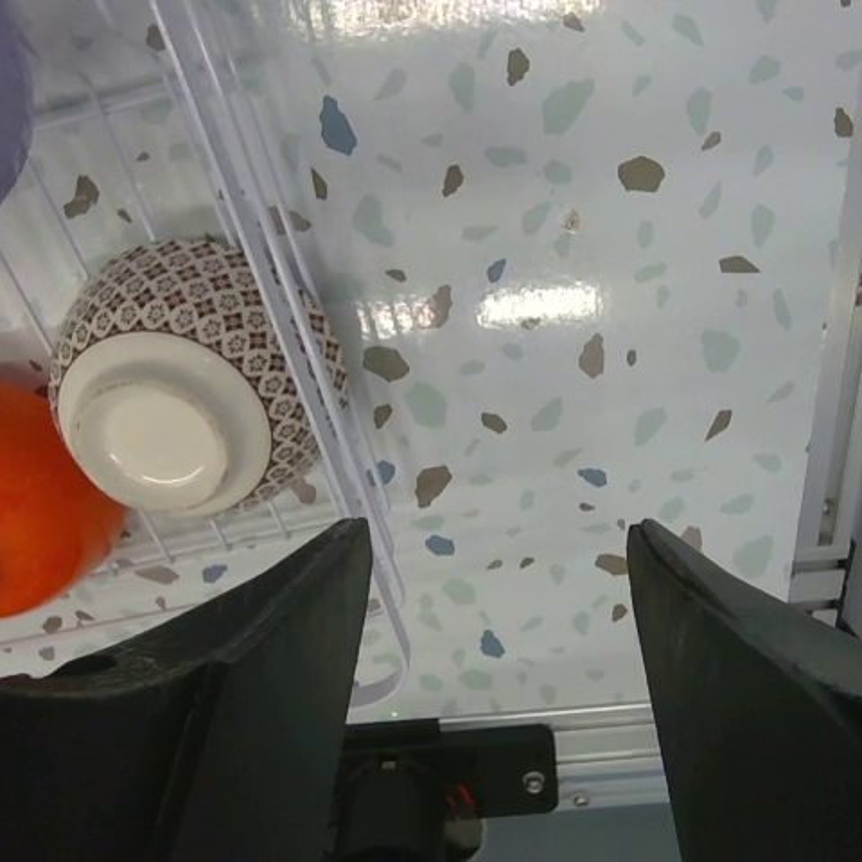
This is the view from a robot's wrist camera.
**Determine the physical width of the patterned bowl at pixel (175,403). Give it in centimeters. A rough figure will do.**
Just about 8 centimeters.

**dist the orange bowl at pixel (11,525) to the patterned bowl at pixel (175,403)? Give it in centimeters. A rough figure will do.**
Just about 10 centimeters.

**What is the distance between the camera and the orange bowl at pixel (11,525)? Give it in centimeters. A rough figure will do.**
The depth is 27 centimeters.

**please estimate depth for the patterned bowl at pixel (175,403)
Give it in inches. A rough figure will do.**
9 inches or so.

